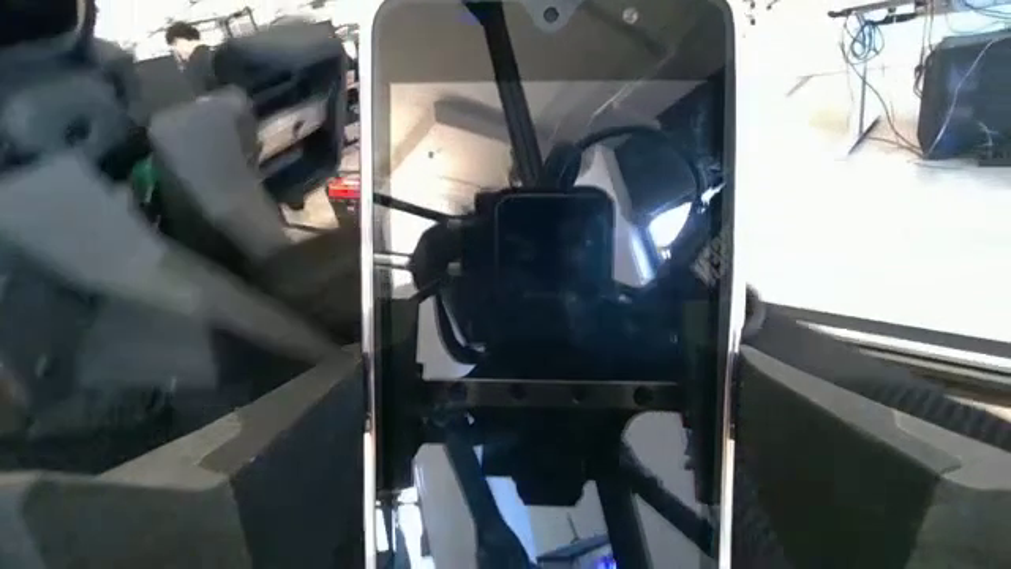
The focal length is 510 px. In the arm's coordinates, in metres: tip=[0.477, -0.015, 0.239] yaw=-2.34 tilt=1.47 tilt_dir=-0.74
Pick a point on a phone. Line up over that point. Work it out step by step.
Phone: pixel (553, 237)
Spot straight below the gripper: (559, 385)
Offset right in the image ≈ 0.007 m
Offset up in the image ≈ 0.016 m
Image right, in the arm's axes = (cos(yaw), sin(yaw)) = (cos(-2.34), sin(-2.34)) = (-0.696, -0.718)
Image up, in the arm's axes = (-sin(yaw), cos(yaw)) = (0.718, -0.696)
Move = offset right * image right + offset up * image up = 0.007 * (-0.696, -0.718) + 0.016 * (0.718, -0.696) = (0.007, -0.016) m
New position = tip + move = (0.477, -0.015) + (0.007, -0.016) = (0.484, -0.031) m
Distance to move = sqrt(0.007^2 + (-0.016)^2) = 0.017 m
Lined up before the move (within 0.02 m)? 0.017 < 0.02, so yes
